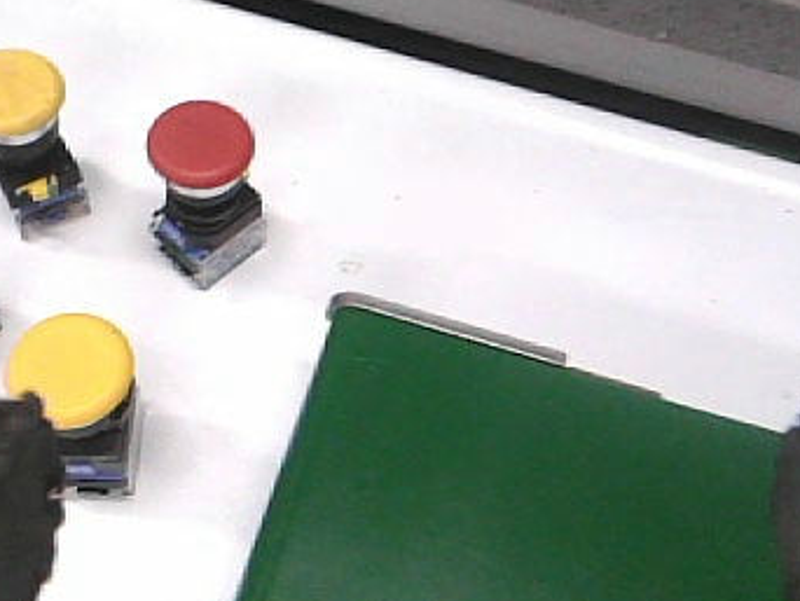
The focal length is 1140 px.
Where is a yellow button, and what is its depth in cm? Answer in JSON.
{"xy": [71, 361], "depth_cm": 35.3}
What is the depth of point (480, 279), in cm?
47.0
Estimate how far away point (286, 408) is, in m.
0.430
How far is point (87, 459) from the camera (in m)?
0.376
